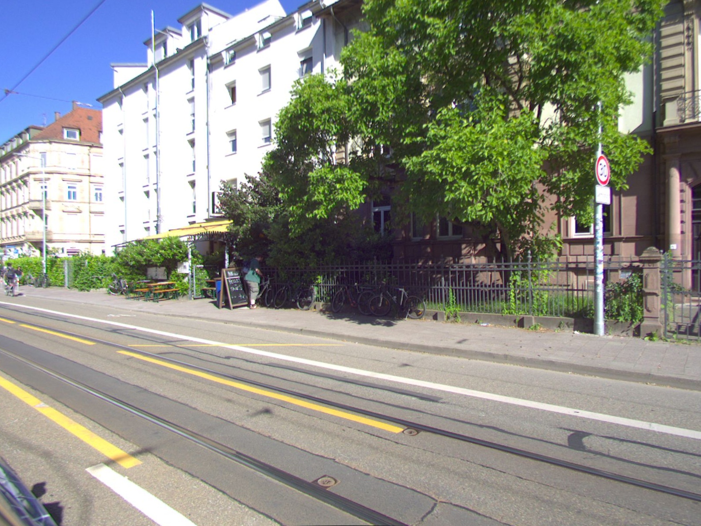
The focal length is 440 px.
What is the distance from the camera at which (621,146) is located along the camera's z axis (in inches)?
356

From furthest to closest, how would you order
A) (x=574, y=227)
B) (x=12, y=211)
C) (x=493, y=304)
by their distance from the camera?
1. (x=12, y=211)
2. (x=574, y=227)
3. (x=493, y=304)

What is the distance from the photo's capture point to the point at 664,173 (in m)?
12.9

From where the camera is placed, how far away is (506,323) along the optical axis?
10027 mm

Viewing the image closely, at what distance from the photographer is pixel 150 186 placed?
32.8 m

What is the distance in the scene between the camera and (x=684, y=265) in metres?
8.08

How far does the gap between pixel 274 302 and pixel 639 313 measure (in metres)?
10.5

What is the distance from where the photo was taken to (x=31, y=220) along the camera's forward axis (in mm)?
51110

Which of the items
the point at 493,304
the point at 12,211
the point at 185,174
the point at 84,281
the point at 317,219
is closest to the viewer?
the point at 493,304

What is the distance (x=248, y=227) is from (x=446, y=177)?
31.3 feet

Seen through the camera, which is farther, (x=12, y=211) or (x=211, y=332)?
(x=12, y=211)

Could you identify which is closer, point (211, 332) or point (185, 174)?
point (211, 332)

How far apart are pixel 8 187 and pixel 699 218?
71.3 meters

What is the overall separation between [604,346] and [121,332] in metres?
9.93

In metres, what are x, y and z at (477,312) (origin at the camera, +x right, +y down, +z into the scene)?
(3.19, 1.22, 10.96)

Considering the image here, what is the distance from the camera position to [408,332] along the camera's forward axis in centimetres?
978

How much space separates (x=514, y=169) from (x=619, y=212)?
321 inches

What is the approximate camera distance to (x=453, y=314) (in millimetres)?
10817

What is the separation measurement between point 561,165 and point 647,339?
492 cm

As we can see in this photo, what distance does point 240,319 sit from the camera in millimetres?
12768

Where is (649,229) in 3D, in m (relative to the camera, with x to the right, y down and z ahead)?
(9.11, -1.01, 13.27)

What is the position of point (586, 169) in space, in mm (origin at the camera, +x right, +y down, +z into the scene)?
(4902, -1892, 9059)

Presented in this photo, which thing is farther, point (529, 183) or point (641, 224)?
point (641, 224)
